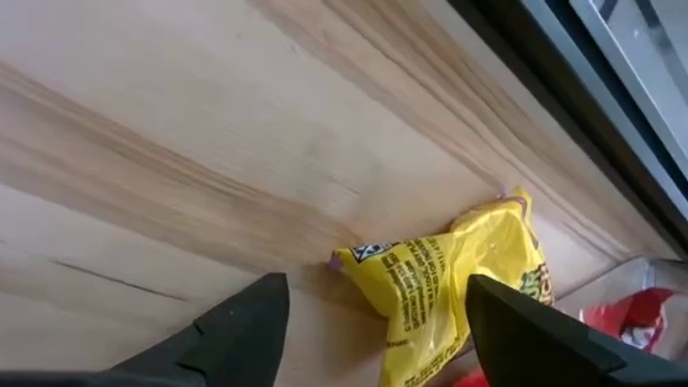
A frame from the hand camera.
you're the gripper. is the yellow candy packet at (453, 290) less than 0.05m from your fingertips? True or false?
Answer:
True.
